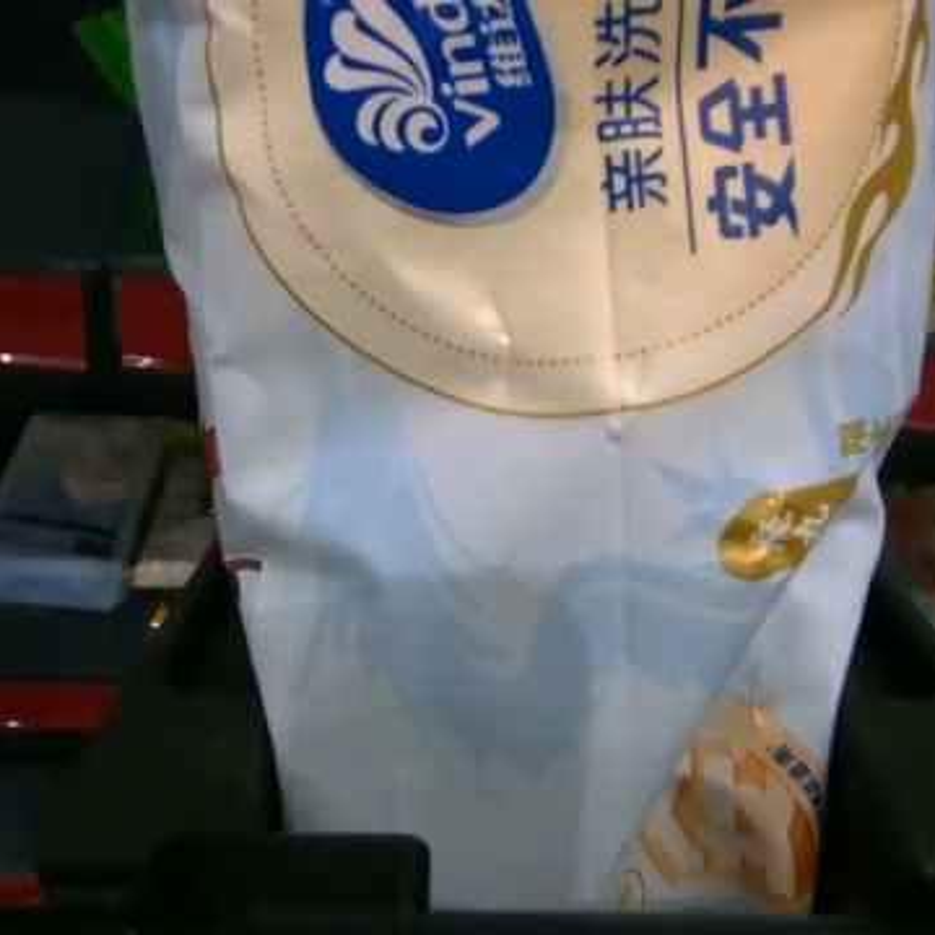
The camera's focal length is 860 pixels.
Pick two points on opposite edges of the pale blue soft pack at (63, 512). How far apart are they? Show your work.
Actual size ≈ 17.0 cm
Edge pixels: (38, 604), (91, 417)
Size in the image = sqrt((91 - 38)^2 + (604 - 417)^2) = 194 px
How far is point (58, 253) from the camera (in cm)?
36.9
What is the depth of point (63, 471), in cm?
72.2
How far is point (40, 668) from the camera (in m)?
0.67
